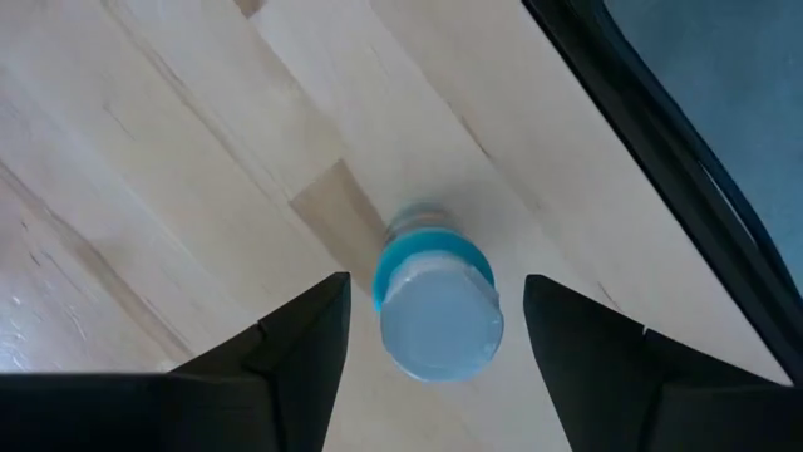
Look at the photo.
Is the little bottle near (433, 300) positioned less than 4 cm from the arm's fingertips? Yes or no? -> yes
